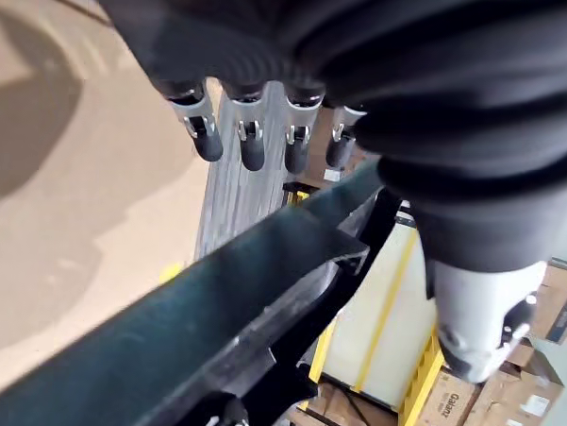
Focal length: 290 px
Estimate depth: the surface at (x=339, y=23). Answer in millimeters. Approximately 51mm
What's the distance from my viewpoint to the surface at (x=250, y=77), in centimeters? Approximately 8.8cm
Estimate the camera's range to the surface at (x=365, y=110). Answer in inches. Approximately 2.8in
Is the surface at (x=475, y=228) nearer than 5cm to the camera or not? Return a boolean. False
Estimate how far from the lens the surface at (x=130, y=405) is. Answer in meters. Approximately 0.097m
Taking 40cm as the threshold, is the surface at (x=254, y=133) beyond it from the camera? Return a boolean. False
